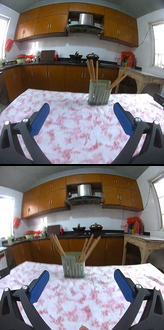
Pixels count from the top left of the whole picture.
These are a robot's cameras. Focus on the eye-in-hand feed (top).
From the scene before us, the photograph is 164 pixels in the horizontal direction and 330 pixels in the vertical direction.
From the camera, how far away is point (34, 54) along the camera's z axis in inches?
71.11

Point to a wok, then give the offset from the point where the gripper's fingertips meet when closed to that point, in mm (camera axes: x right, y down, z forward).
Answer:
(75, 56), offset (-131, -586, 1476)

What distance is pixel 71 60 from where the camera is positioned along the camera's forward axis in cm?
191.2

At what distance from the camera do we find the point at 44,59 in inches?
73.73

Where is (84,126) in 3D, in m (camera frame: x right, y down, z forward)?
(0.009, 0.187, 0.289)

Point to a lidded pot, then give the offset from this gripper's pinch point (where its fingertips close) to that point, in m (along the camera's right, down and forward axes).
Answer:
(92,56), offset (0.245, -0.612, 1.527)

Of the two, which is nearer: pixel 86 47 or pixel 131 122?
pixel 131 122

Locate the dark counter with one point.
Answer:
[61, 62]

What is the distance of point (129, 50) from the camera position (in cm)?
200.5

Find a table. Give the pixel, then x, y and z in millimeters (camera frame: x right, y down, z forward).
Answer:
(69,132), at (-48, 194, 250)

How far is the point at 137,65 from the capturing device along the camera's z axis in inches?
69.37

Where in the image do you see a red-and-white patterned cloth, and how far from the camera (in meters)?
[69, 126], 0.283 meters

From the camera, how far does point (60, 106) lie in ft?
1.345

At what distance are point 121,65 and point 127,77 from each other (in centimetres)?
51.8

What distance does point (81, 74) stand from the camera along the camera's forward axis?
1.576 m

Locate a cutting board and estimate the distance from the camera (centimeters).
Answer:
[47,55], 186.4 centimeters

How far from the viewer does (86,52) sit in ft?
6.486

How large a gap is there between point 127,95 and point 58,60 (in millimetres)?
1867

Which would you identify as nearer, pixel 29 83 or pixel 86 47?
pixel 29 83

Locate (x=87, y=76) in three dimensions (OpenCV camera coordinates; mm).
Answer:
(106, -109, 1602)

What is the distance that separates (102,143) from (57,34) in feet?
6.877

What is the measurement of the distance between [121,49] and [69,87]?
6.152ft

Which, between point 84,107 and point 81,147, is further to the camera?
point 84,107
